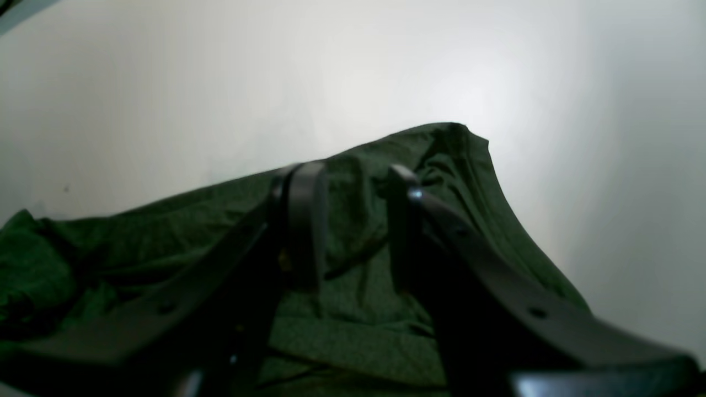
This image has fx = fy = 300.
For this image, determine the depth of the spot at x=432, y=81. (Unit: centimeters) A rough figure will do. 29
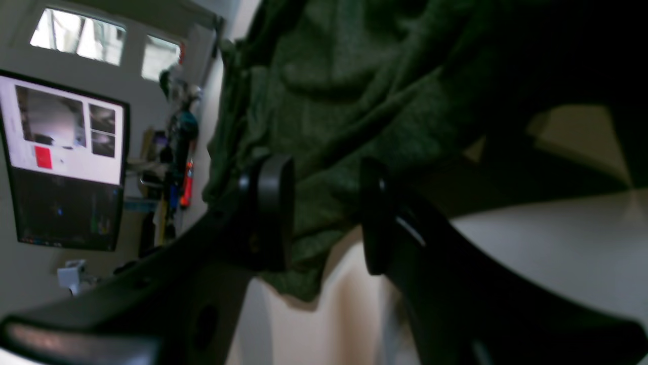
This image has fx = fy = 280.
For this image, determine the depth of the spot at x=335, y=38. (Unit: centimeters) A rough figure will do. 20
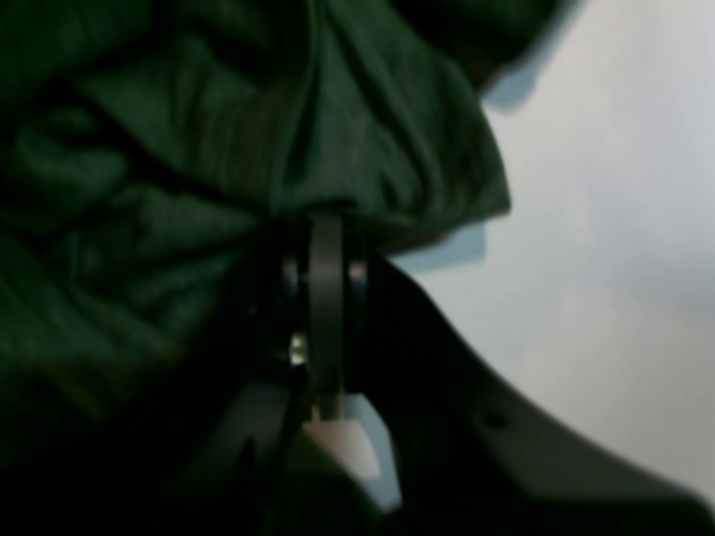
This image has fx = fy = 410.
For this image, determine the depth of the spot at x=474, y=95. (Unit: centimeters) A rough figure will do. 10
